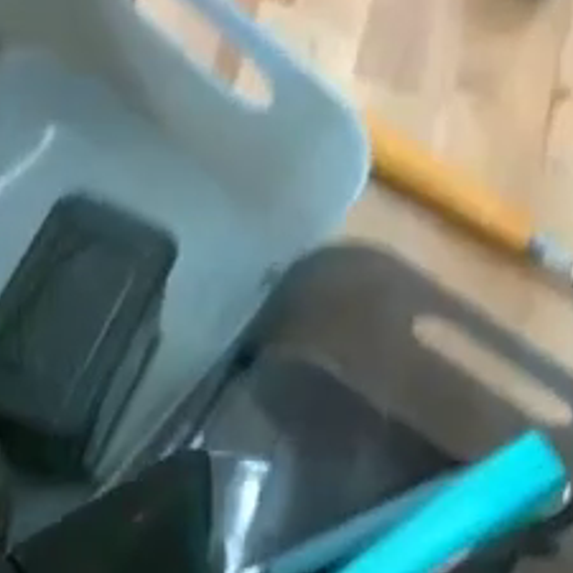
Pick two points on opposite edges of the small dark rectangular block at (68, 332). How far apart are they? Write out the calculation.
Physical size ≈ 6.5 cm
Edge pixels: (14, 462), (121, 208)
Size in pixels = sqrt((121 - 14)^2 + (462 - 208)^2) = 276 px
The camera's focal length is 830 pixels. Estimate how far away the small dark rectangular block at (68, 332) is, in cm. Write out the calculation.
Distance = focal length * physical size / size in pixels = 830 * 6.5 / 276 = 19.5 cm
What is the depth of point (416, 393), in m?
0.302
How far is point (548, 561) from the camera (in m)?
0.298
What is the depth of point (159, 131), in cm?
29.6
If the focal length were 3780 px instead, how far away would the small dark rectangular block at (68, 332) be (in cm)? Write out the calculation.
Distance = focal length * physical size / size in pixels = 3780 * 6.5 / 276 = 89.0 cm
